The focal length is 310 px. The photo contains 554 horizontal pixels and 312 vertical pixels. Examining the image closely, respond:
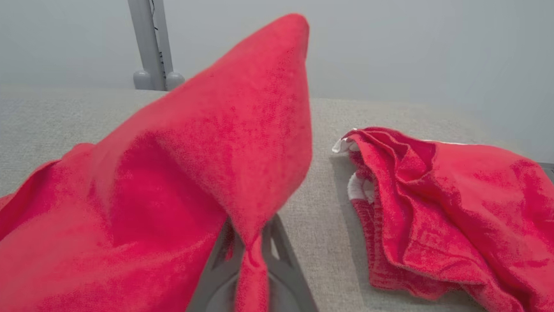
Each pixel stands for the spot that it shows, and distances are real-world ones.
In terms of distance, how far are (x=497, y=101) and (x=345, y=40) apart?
36.6 cm

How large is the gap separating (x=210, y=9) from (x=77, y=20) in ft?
0.870

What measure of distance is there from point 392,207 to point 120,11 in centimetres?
63.5

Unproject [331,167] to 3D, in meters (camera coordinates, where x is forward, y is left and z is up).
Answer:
(0.277, -0.045, -0.010)

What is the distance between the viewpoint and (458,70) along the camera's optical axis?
68.0 centimetres

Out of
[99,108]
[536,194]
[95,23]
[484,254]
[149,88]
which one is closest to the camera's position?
[484,254]

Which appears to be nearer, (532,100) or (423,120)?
(423,120)

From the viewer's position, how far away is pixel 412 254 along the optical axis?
15.9 centimetres

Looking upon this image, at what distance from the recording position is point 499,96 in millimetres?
715

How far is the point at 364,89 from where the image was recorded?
0.703 meters

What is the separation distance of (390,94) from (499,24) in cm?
21.3

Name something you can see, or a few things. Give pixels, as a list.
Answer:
- garment (195, 190)

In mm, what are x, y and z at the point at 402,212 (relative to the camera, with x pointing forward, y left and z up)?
(175, -67, -31)

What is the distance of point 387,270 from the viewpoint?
177 millimetres

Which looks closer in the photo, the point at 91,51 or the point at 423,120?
the point at 423,120

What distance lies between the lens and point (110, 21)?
0.606 meters

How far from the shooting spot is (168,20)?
0.609 meters

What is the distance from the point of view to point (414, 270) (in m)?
0.156
